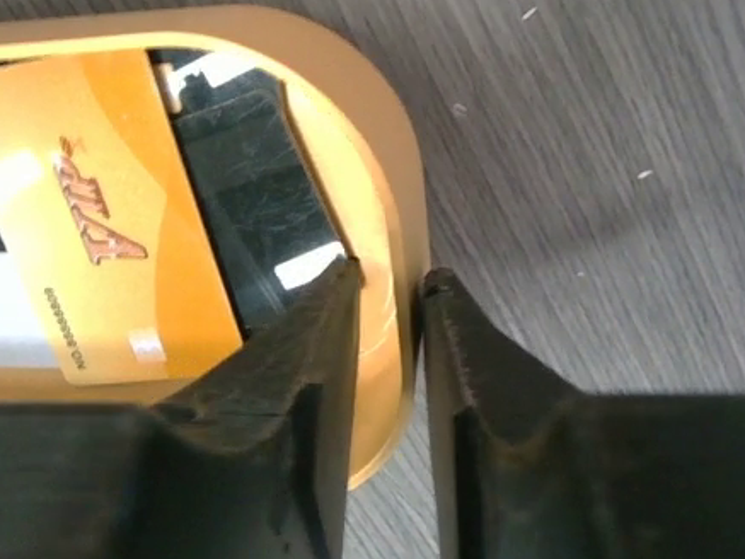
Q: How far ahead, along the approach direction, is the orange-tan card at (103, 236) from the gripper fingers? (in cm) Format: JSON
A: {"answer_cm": 2.2}
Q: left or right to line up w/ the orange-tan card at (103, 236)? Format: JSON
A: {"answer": "left"}
